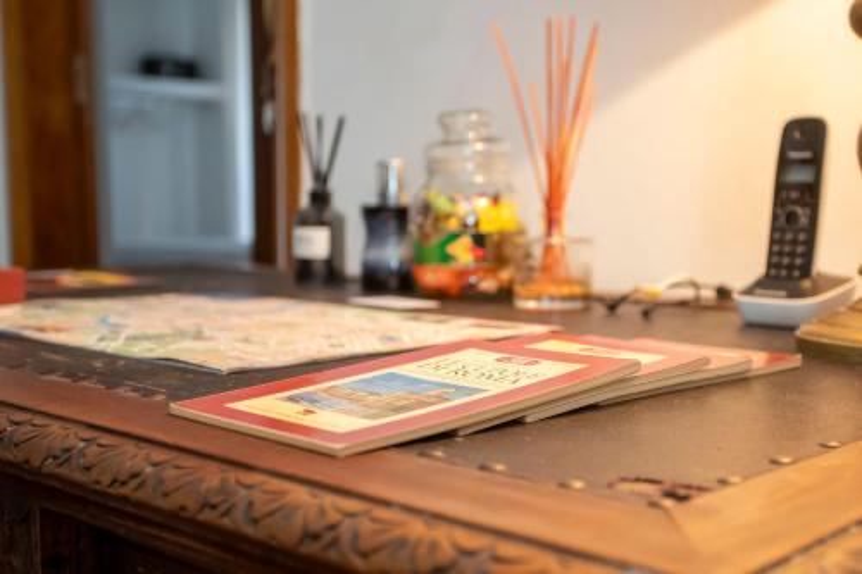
Input: Tell me whether the orange reed stick at (580, 107) is closer to the camera than the cordless phone at (795, 237). True or false?
Output: False
Input: What is the distance between the camera and the black diffuser bottle at (319, 218)?
Output: The black diffuser bottle at (319, 218) has a depth from the camera of 1.64 metres.
Input: How far off is the reed diffuser at (554, 166) from whoever took this picture?
Output: The reed diffuser at (554, 166) is at a depth of 1.44 metres.
Input: How far are the reed diffuser at (554, 166) and the orange reed stick at (580, 107) from each other?
Output: The direct distance between the reed diffuser at (554, 166) and the orange reed stick at (580, 107) works out to 0.12 metres.
Input: What depth does the camera see the glass jar at (466, 212) at?
Output: The glass jar at (466, 212) is at a depth of 1.49 metres.
Input: Assess if point (90, 483) is at a larger distance from the camera than point (635, 90). True or false?
Output: False
